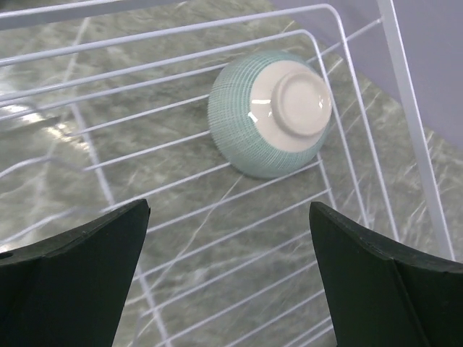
[INFO] the teal patterned bowl located at (269, 108) grip opening: 9.6 centimeters
[INFO] estimated depth of the dish rack: 21.5 centimeters
